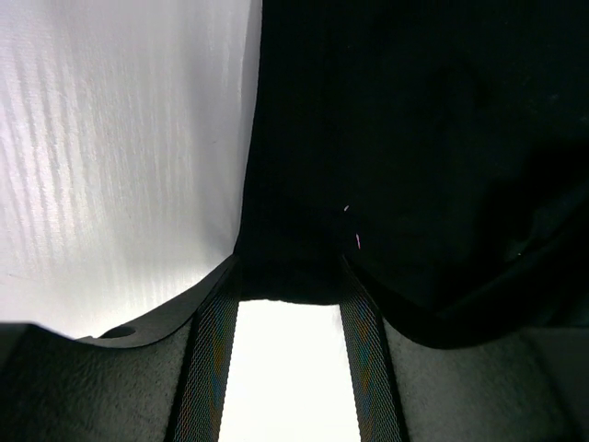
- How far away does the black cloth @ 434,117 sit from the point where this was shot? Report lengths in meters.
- 0.129 m.
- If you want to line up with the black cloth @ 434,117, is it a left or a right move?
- Right.
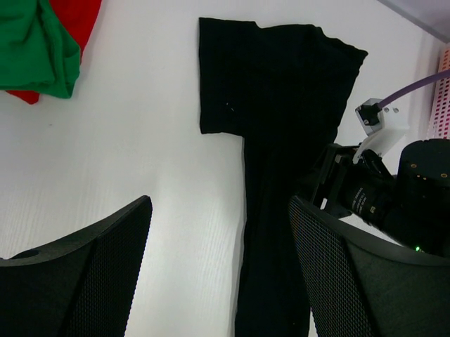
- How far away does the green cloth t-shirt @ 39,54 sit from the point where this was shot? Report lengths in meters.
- 0.283 m.
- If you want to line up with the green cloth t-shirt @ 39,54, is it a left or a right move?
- Left.
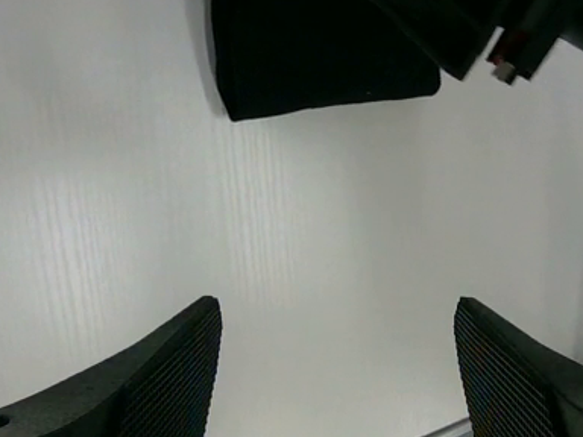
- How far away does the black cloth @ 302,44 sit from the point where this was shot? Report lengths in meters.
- 0.329 m.
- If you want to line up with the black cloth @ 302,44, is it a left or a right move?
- Left.
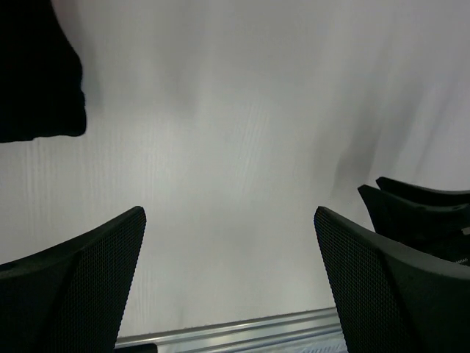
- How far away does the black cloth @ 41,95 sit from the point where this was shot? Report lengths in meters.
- 0.235 m.
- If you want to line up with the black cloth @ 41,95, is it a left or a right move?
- Left.
